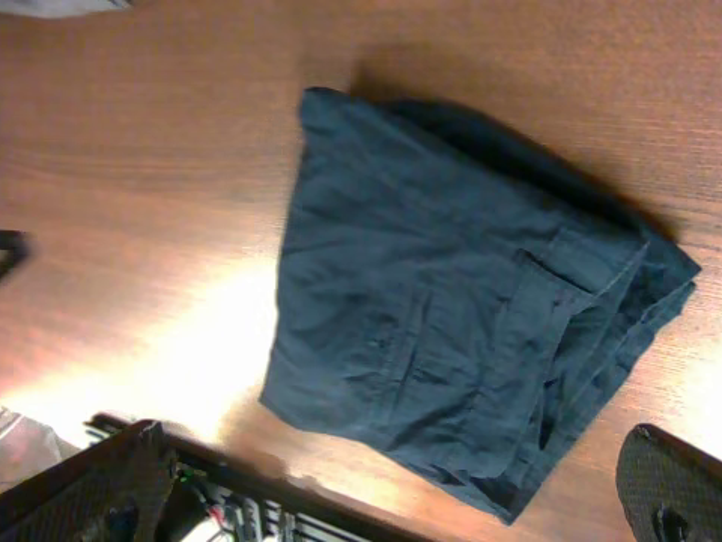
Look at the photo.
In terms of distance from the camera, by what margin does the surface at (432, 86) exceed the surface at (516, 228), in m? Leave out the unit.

0.05

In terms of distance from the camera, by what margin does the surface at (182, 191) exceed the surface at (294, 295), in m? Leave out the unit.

0.08

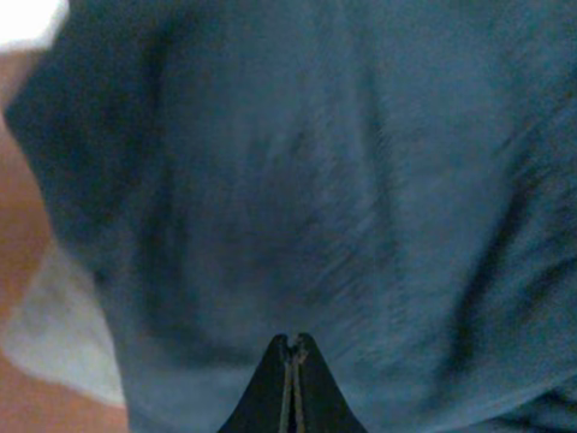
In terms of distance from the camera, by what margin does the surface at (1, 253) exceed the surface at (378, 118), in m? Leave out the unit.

0.08

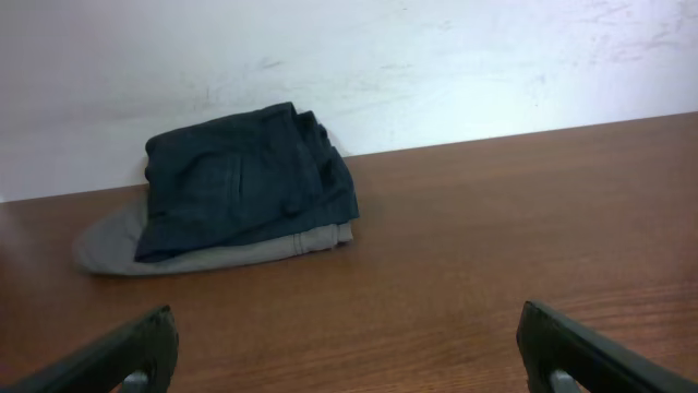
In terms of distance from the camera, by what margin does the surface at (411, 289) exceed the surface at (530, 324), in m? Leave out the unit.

0.26

